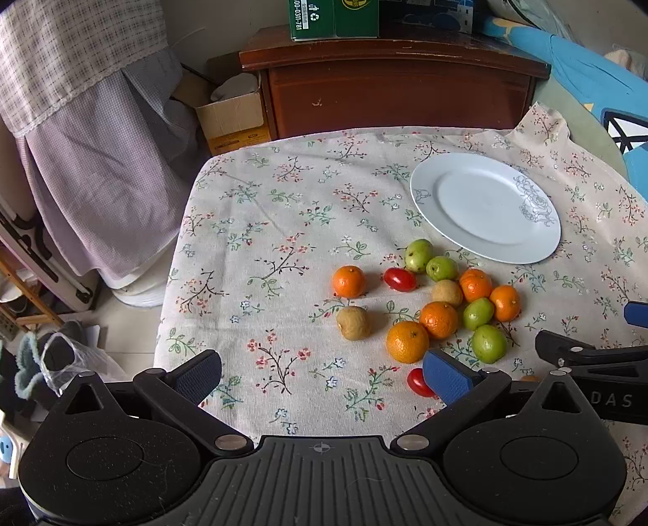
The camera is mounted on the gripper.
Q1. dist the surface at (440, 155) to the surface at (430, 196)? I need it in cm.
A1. 9.6

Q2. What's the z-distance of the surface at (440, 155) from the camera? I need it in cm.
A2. 39.9

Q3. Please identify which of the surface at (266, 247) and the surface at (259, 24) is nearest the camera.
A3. surface at (266, 247)

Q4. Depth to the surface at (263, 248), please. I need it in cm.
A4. 32.7

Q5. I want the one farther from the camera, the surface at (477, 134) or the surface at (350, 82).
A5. surface at (477, 134)

